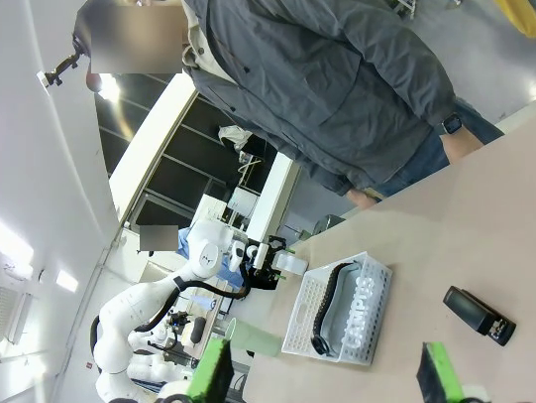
Suppose the stapler is moved to where the cup now sits. Which way does it go in the image, right or left? Answer: left
If you stood in front of the camera, facing it, which way, left or right, would you turn your head to look straight at the basket at (355, 312)? Answer: left
With a barrier placed midway between the stapler and the cup, which side of it in the image, right or left, would the arm reach to grab the stapler? Answer: right
Where should a highlight box go to cover the basket at (355, 312), left or right? Answer: right
With fake shallow focus locked on the nearest part of the scene, which of the cup or the stapler would look softer? Answer: the cup
